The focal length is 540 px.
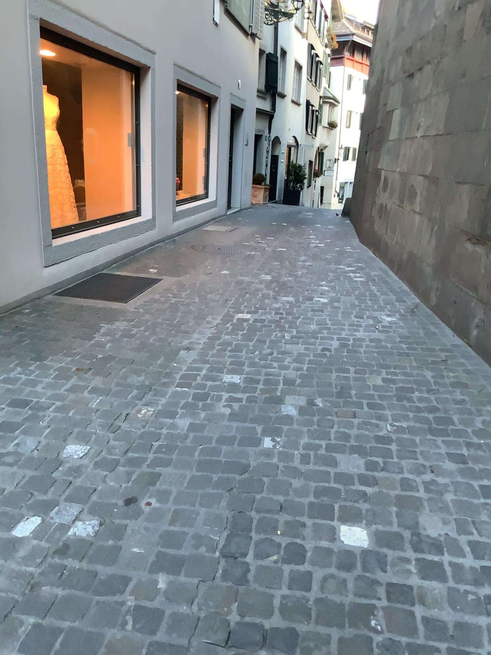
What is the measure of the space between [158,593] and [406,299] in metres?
3.71

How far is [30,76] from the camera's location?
3826 millimetres

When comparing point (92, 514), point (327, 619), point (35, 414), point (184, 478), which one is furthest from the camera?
point (35, 414)

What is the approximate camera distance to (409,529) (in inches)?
72.0

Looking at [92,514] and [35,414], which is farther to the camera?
[35,414]

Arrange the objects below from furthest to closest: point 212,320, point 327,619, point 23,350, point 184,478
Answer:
point 212,320, point 23,350, point 184,478, point 327,619

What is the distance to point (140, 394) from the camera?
2.83 metres

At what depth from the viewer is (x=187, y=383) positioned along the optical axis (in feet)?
9.75

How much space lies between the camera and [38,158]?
399 centimetres

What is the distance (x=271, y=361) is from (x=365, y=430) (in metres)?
0.93

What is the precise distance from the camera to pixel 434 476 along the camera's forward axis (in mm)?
2131

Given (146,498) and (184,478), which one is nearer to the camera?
(146,498)

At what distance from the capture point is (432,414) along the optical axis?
2623 mm

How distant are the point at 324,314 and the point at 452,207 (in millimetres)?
1273

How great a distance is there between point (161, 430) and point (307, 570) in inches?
41.5

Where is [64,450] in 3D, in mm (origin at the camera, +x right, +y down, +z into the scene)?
(-756, 544, 2277)

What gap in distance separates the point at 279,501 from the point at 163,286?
3.24 m

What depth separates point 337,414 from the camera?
2.63m

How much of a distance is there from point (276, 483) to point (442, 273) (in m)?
2.72

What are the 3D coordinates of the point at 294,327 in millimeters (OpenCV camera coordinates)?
(356, 52, 3900)

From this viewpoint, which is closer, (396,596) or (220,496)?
(396,596)

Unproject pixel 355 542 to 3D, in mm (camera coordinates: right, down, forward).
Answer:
(362, 723, 1771)

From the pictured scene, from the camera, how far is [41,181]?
4.11m
